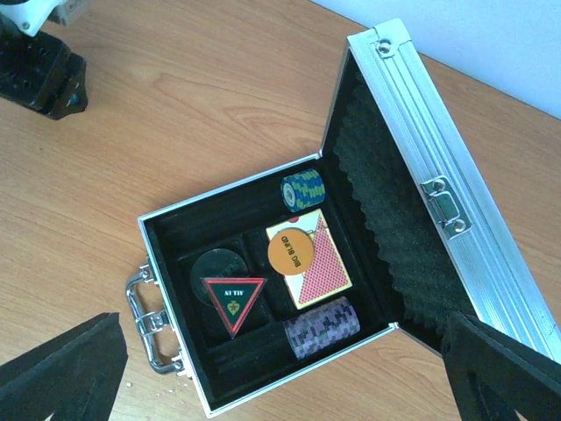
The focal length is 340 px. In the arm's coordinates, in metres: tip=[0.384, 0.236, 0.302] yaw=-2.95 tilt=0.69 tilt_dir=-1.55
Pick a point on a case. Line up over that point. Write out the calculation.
Case: pixel (228, 365)
Going straight down, the gripper lands at: (249, 300)
Offset right in the picture ≈ -0.020 m
Offset up in the picture ≈ -0.065 m
Picture right, in the arm's axes = (cos(yaw), sin(yaw)) = (cos(-2.95), sin(-2.95)) = (-0.982, -0.190)
Picture up, in the arm's axes = (-sin(yaw), cos(yaw)) = (0.190, -0.982)
Move = offset right × picture right + offset up × picture up = -0.020 × (-0.982, -0.190) + (-0.065) × (0.190, -0.982) = (0.007, 0.068) m
Goal = tip + move = (0.384, 0.236) + (0.007, 0.068) = (0.391, 0.304) m
Length of the move = √(0.007² + 0.068²) = 0.068 m
Lined up before moving (within 0.02 m)? 0.068 ≥ 0.02, so no
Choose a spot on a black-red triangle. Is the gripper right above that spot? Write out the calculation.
Black-red triangle: pixel (235, 303)
Going straight down, the gripper lands at: (249, 300)
Offset right in the picture ≈ -0.015 m
Offset up in the picture ≈ -0.002 m
Picture right, in the arm's axes = (cos(yaw), sin(yaw)) = (cos(-2.95), sin(-2.95)) = (-0.982, -0.190)
Picture up, in the arm's axes = (-sin(yaw), cos(yaw)) = (0.190, -0.982)
Move = offset right × picture right + offset up × picture up = -0.015 × (-0.982, -0.190) + (-0.002) × (0.190, -0.982) = (0.014, 0.005) m
Goal = tip + move = (0.384, 0.236) + (0.014, 0.005) = (0.398, 0.241) m
Length of the move = √(0.014² + 0.005²) = 0.015 m
Lined up (within 0.02 m)? 0.015 < 0.02, so yes
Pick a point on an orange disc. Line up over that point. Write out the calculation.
Orange disc: pixel (293, 252)
Going straight down, the gripper lands at: (249, 300)
Offset right in the picture ≈ 0.044 m
Offset up in the picture ≈ 0.050 m
Picture right, in the arm's axes = (cos(yaw), sin(yaw)) = (cos(-2.95), sin(-2.95)) = (-0.982, -0.190)
Picture up, in the arm's axes = (-sin(yaw), cos(yaw)) = (0.190, -0.982)
Move = offset right × picture right + offset up × picture up = 0.044 × (-0.982, -0.190) + 0.050 × (0.190, -0.982) = (-0.034, -0.057) m
Goal = tip + move = (0.384, 0.236) + (-0.034, -0.057) = (0.350, 0.179) m
Length of the move = √((-0.034)² + (-0.057)²) = 0.066 m
Lined up before moving (within 0.02 m)? 0.066 ≥ 0.02, so no
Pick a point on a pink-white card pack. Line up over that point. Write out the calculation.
Pink-white card pack: pixel (323, 268)
Going straight down, the gripper lands at: (249, 300)
Offset right in the picture ≈ 0.077 m
Offset up in the picture ≈ 0.034 m
Picture right, in the arm's axes = (cos(yaw), sin(yaw)) = (cos(-2.95), sin(-2.95)) = (-0.982, -0.190)
Picture up, in the arm's axes = (-sin(yaw), cos(yaw)) = (0.190, -0.982)
Move = offset right × picture right + offset up × picture up = 0.077 × (-0.982, -0.190) + 0.034 × (0.190, -0.982) = (-0.069, -0.048) m
Goal = tip + move = (0.384, 0.236) + (-0.069, -0.048) = (0.315, 0.188) m
Length of the move = √((-0.069)² + (-0.048)²) = 0.084 m
Lined up before moving (within 0.02 m)? 0.084 ≥ 0.02, so no
